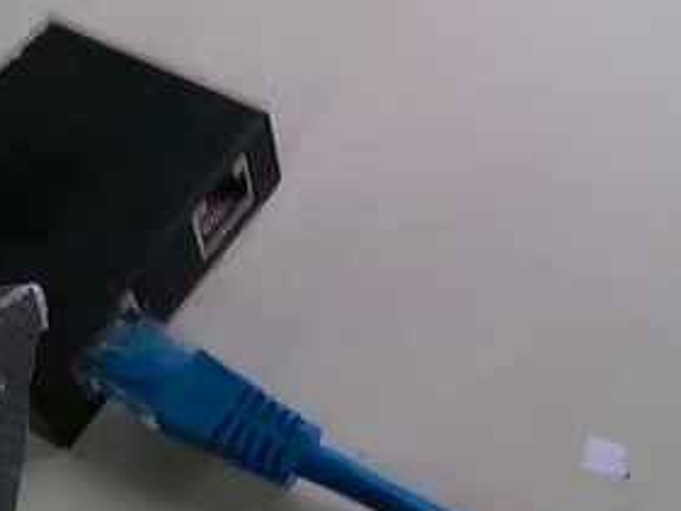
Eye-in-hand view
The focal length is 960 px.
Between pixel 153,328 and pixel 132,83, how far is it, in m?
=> 0.047 m
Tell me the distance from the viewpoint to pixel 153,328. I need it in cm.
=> 13.9 cm
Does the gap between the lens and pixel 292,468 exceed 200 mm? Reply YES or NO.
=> NO
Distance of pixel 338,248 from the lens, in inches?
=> 6.2 in
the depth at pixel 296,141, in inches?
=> 6.7 in
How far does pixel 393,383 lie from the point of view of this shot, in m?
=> 0.143 m
